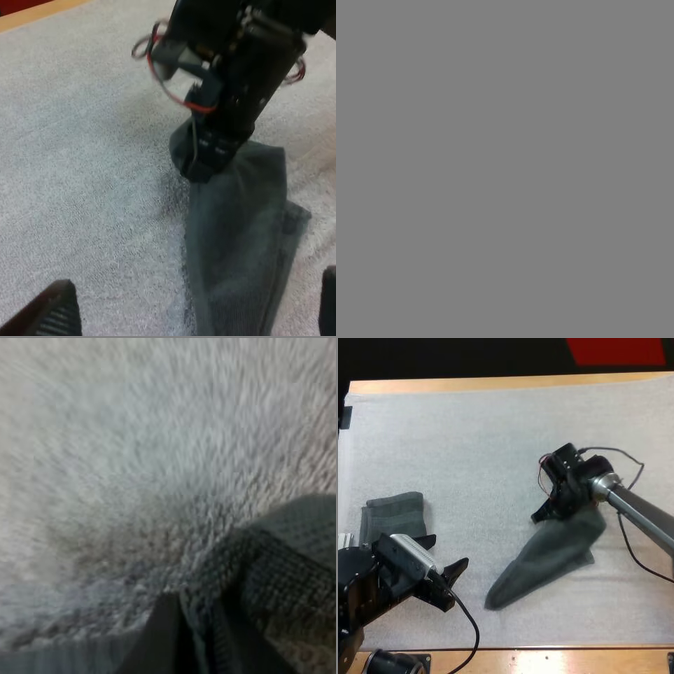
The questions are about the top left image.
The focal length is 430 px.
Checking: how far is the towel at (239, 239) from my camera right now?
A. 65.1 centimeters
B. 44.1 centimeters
B. 44.1 centimeters
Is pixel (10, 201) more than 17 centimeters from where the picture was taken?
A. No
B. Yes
B. Yes
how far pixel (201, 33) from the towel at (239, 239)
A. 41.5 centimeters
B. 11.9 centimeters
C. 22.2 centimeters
C. 22.2 centimeters
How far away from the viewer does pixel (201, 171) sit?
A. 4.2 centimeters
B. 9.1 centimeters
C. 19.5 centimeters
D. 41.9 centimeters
D. 41.9 centimeters
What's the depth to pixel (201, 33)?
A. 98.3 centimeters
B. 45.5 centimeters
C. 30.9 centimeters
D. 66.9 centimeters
C. 30.9 centimeters
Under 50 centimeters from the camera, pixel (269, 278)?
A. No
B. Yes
B. Yes
